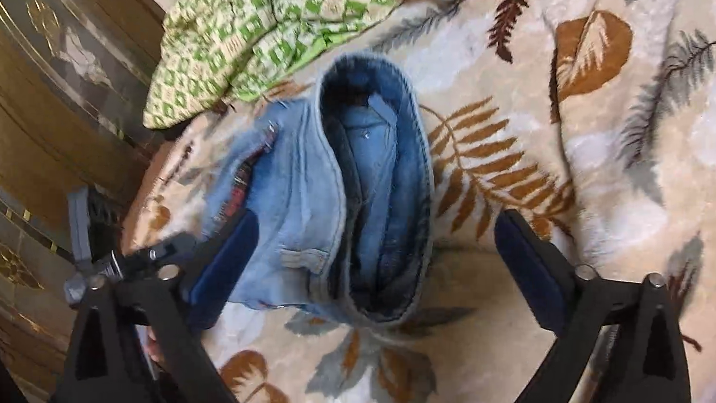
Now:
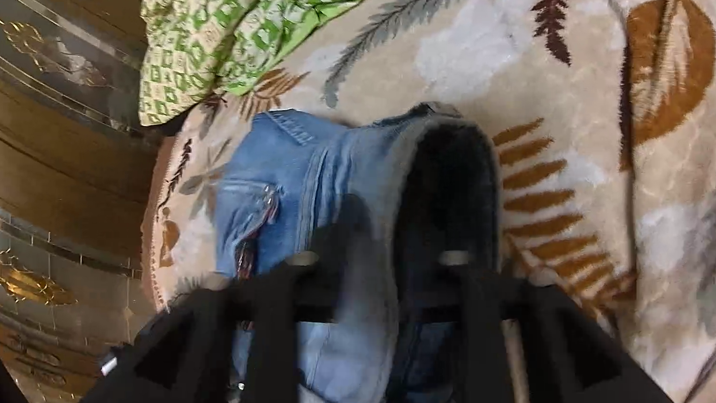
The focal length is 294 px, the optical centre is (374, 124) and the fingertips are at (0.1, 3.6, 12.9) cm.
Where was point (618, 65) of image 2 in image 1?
[549, 60]
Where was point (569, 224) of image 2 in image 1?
[515, 161]
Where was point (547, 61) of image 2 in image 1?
[496, 61]
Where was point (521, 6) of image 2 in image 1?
[480, 30]
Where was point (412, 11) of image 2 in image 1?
[401, 37]
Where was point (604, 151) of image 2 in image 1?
[538, 111]
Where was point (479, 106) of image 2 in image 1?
[446, 92]
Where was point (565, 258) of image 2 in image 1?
[516, 185]
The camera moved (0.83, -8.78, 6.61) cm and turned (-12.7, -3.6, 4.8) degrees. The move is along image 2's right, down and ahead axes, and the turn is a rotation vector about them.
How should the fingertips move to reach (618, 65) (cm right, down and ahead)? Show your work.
In image 1: (549, 60)
Lens distortion: large, but it has little effect on this depth
Without the rotation = (549, 60) rotated by (12.7, 3.6, -4.8) degrees = (582, -35)
Parallax in y = -35 − 65 = -100 px
Pixels from centre = -35 − 124 = -159 px
Depth = (focal length × move down − pixels from centre × move ahead) ÷ parallax = (294 × (-8.78) − (-159) × 6.61) ÷ (-100) = (-2581.32 − (-1050.99)) ÷ (-100) = -1530.33 ÷ (-100) = 15.3 cm
Right of the camera ≈ 17.5 cm
Down from the camera ≈ -4.2 cm
From the fingertips = (right, down, depth) − fingertips = (17.5, -4.2, 15.3) − (0.1, 3.6, 12.9) = (17.4, -7.8, 2.4) cm
Between the fingers? no
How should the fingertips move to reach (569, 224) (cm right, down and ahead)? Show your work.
In image 1: (515, 161)
Lens distortion: too large to triangulate
Estimated depth ≈ 13.9 cm
Right of the camera ≈ 11.6 cm
Down from the camera ≈ 6.0 cm
From the fingertips = (right, down, depth) − fingertips = (11.6, 6.0, 13.9) − (0.1, 3.6, 12.9) = (11.5, 2.4, 1.0) cm
Between the fingers? no
